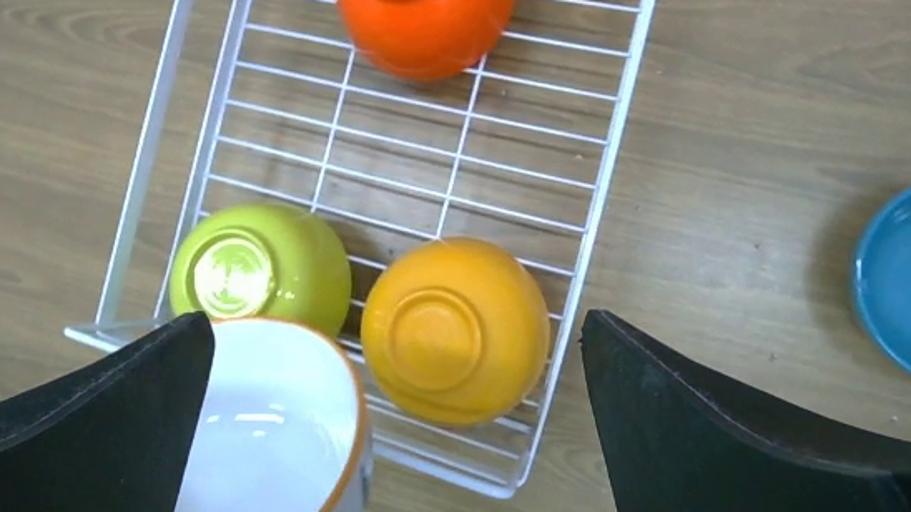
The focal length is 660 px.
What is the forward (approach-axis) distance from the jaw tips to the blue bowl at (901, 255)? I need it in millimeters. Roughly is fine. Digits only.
149
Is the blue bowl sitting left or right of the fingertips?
right
